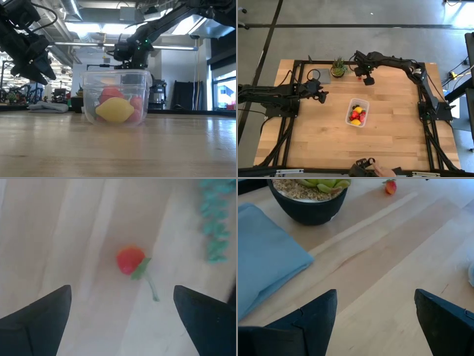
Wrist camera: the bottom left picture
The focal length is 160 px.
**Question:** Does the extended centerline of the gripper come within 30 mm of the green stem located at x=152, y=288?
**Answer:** No.

